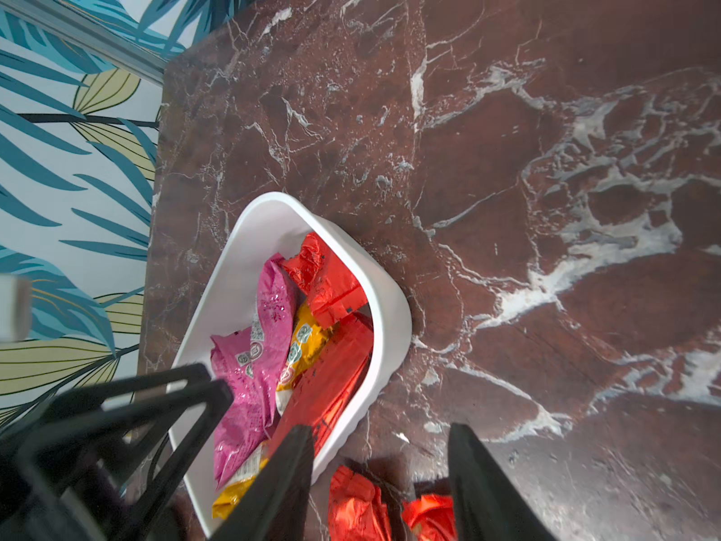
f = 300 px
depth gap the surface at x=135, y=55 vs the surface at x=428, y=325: 29.9 cm
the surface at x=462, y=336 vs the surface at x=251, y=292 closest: the surface at x=462, y=336
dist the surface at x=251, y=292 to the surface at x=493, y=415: 22.4 cm
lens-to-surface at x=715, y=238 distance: 13.4 cm
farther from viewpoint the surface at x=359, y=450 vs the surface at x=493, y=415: the surface at x=359, y=450
